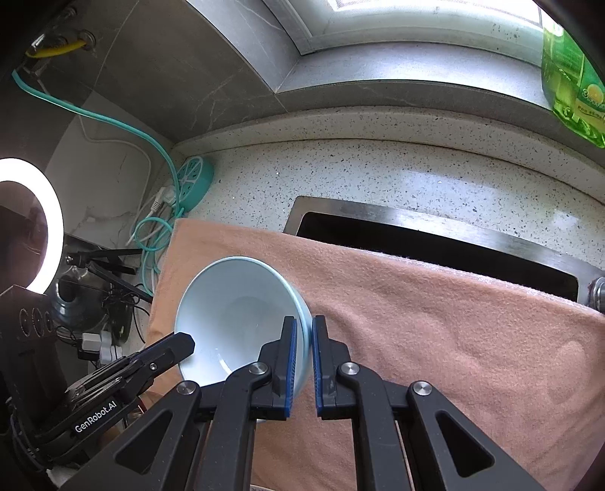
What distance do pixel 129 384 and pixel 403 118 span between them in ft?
1.063

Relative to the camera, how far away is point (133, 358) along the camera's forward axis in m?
0.121

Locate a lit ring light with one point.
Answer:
(34,226)

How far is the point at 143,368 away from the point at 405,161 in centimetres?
30.9

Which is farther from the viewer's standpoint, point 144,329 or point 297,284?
point 144,329

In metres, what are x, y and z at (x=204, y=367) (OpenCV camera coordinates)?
(-0.076, 0.080, 0.155)

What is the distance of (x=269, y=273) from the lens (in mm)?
138

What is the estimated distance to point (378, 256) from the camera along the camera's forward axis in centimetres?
18.5

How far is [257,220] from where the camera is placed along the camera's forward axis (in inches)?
12.11

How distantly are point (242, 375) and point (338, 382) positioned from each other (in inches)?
1.34

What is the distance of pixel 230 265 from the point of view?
15.3 centimetres

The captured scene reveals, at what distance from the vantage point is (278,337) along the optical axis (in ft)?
0.499

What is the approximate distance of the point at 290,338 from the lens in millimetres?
99

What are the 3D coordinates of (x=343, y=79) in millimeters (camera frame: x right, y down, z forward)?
(44, -202, 197)

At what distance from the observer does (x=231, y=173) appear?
0.368 meters

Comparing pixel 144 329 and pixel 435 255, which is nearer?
pixel 435 255

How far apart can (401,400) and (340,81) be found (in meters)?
0.280

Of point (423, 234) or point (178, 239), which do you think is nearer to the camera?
point (423, 234)
